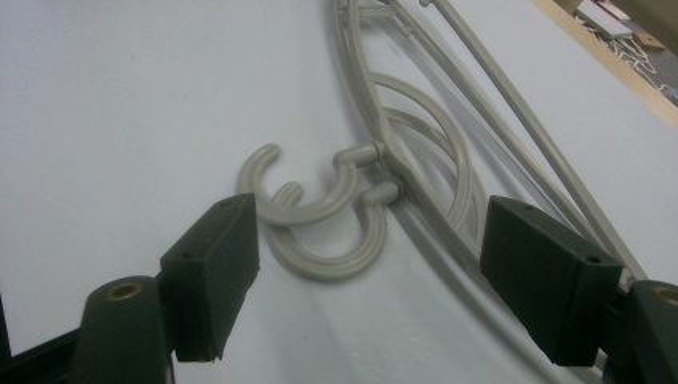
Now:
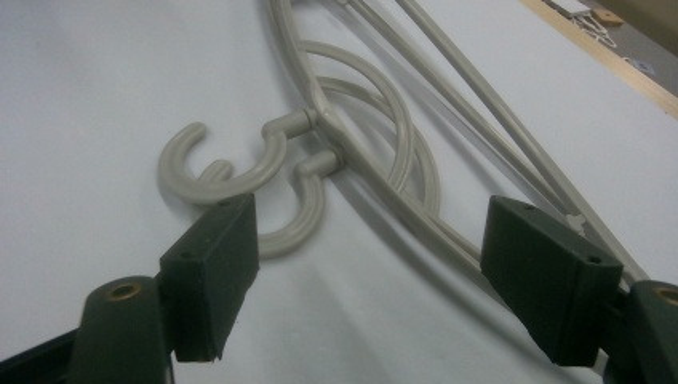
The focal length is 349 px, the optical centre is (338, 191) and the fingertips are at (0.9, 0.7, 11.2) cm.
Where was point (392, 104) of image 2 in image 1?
[453, 142]
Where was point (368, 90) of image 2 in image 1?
[429, 124]
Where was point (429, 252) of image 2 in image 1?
[477, 286]
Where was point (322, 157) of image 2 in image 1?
[385, 188]
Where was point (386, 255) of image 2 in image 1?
[437, 286]
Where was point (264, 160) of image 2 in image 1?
[336, 190]
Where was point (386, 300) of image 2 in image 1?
[435, 329]
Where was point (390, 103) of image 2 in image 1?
[451, 140]
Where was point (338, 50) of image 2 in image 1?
[403, 84]
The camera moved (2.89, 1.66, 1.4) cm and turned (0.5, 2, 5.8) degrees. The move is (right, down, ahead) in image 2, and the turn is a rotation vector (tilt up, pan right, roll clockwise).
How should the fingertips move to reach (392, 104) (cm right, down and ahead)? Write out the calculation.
Match in image 1: (453, 142)
Lens distortion: small
With the camera's turn undone = (453, 142) rotated by (-0.5, -2, -5.8) degrees = (434, 135)
Parallax in x = 434 − 392 = 42 px
Pixels from centre = 434 − 338 = 96 px
Depth = (focal length × move right − pixels from centre × move ahead) ÷ parallax = (349 × 2.89 − 96 × 1.4) ÷ 42 = (1008.61 − 134.4) ÷ 42 = 874.21 ÷ 42 = 20.8 cm
Right of the camera = (x − centre x) × depth ÷ focal length = (392 − 338) × 20.8 ÷ 349 = 3.2 cm
Down from the camera = (y − centre y) × depth ÷ focal length = (104 − 191) × 20.8 ÷ 349 = -5.2 cm
From the fingertips = (right, down, depth) − fingertips = (3.2, -5.2, 20.8) − (0.9, 0.7, 11.2) = (2.3, -5.9, 9.6) cm
Is that point where the fingertips would close? no
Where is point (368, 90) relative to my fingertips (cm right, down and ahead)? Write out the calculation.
Match in image 1: (429, 124)
Lens distortion: small
With the camera's turn undone = (429, 124) rotated by (-0.5, -2, -5.8) degrees = (409, 120)
Parallax in x = 409 − 368 = 41 px
Pixels from centre = 409 − 338 = 71 px
Depth = (focal length × move right − pixels from centre × move ahead) ÷ parallax = (349 × 2.89 − 71 × 1.4) ÷ 41 = (1008.61 − 99.4) ÷ 41 = 909.21 ÷ 41 = 22.2 cm
Right of the camera = (x − centre x) × depth ÷ focal length = (368 − 338) × 22.2 ÷ 349 = 1.9 cm
Down from the camera = (y − centre y) × depth ÷ focal length = (90 − 191) × 22.2 ÷ 349 = -6.4 cm
From the fingertips = (right, down, depth) − fingertips = (1.9, -6.4, 22.2) − (0.9, 0.7, 11.2) = (1.0, -7.1, 11.0) cm
Is that point where the fingertips would close? no
